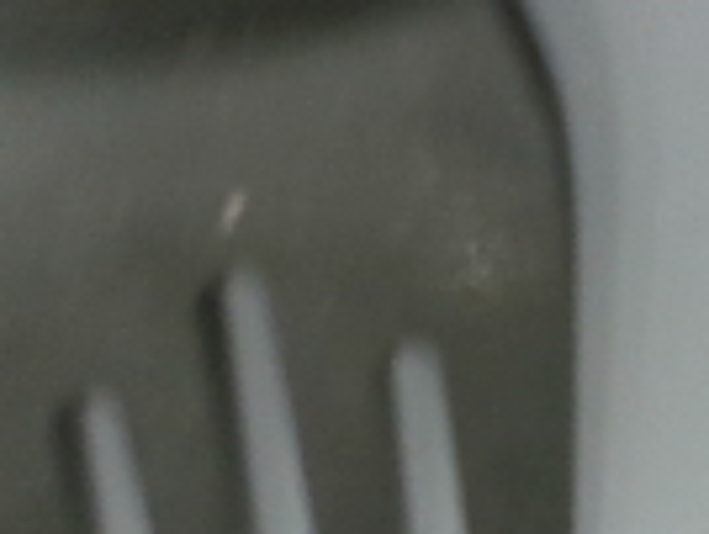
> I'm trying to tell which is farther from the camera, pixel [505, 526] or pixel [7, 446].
pixel [505, 526]
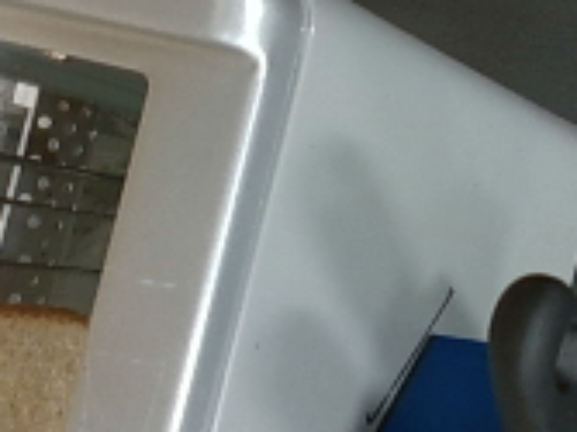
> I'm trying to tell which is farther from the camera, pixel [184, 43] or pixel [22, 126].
pixel [22, 126]
